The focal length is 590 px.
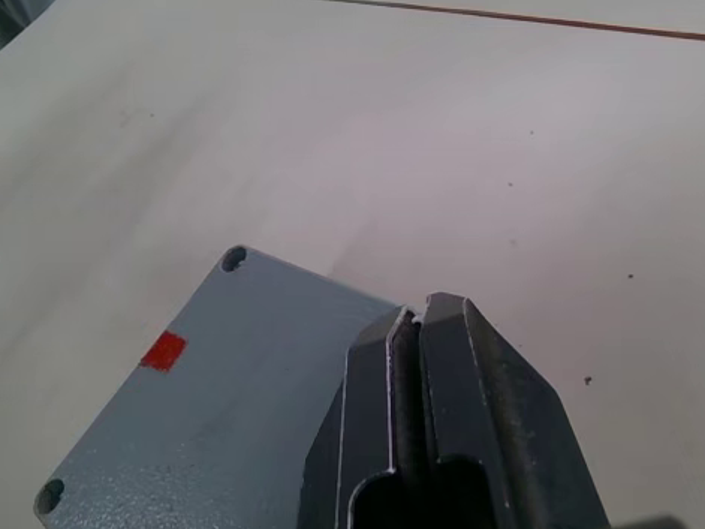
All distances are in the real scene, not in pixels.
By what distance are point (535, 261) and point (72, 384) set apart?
16.4 cm

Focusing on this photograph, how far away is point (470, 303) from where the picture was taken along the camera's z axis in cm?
9.7

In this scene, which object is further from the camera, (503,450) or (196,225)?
(196,225)

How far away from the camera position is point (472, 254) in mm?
176

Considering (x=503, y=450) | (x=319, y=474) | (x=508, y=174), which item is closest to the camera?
(x=503, y=450)

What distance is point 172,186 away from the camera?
0.821 feet

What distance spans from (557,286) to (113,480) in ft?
0.392

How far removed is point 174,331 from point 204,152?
0.464 ft

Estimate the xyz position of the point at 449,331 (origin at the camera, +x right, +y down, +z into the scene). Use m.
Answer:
(0.014, 0.010, 0.086)

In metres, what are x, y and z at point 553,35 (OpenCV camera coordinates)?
(0.082, -0.093, 0.237)

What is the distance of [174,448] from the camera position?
0.108m

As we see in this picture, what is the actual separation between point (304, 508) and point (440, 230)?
12.1cm

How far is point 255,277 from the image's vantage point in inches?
5.24

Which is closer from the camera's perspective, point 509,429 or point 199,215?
point 509,429

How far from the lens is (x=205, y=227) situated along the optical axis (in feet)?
0.731

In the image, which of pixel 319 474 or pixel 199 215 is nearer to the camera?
pixel 319 474

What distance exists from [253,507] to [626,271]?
11.8cm

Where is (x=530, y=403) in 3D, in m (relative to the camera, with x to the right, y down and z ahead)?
(0.021, 0.016, 0.067)

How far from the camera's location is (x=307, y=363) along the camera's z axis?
10.8cm

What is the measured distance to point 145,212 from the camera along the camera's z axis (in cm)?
24.7

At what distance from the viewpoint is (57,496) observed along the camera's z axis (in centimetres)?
11.2

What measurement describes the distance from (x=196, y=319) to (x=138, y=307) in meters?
0.096

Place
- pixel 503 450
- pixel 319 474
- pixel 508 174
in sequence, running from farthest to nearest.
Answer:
pixel 508 174 > pixel 319 474 > pixel 503 450
